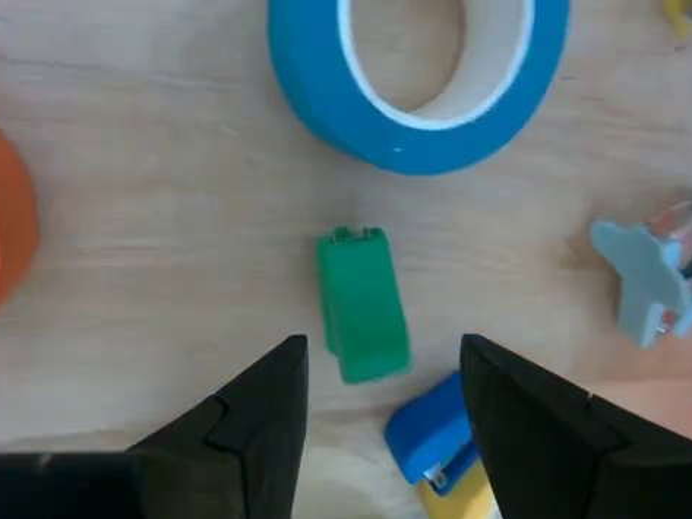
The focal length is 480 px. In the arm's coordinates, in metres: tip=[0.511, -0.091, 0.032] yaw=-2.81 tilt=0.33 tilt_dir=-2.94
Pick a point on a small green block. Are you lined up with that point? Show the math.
Small green block: at (362, 307)
Spot straight below the gripper: (368, 332)
Error right in the picture ≈ 0.000 m
Error up in the picture ≈ 0.005 m
Picture right, in the arm's axes = (cos(yaw), sin(yaw)) = (cos(-2.81), sin(-2.81)) = (-0.946, -0.326)
Picture up, in the arm's axes = (-sin(yaw), cos(yaw)) = (0.326, -0.946)
Move = error right * picture right + error up * picture up = 0.000 * (-0.946, -0.326) + 0.005 * (0.326, -0.946) = (0.002, -0.005) m
Target = tip + move = (0.511, -0.091) + (0.002, -0.005) = (0.513, -0.096) m
Length of the move = sqrt(0.002^2 + (-0.005)^2) = 0.005 m
Lined up (within 0.02 m)? 0.005 < 0.02, so yes
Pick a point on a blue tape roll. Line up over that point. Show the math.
Blue tape roll: at (427, 141)
Spot straight below the gripper: (368, 332)
Error right in the picture ≈ 0.012 m
Error up in the picture ≈ 0.046 m
Picture right, in the arm's axes = (cos(yaw), sin(yaw)) = (cos(-2.81), sin(-2.81)) = (-0.946, -0.326)
Picture up, in the arm's axes = (-sin(yaw), cos(yaw)) = (0.326, -0.946)
Move = error right * picture right + error up * picture up = 0.012 * (-0.946, -0.326) + 0.046 * (0.326, -0.946) = (0.004, -0.047) m
Target = tip + move = (0.511, -0.091) + (0.004, -0.047) = (0.515, -0.138) m
Length of the move = sqrt(0.004^2 + (-0.047)^2) = 0.047 m
Lined up before moving (within 0.02 m)? 0.047 >= 0.02, so no
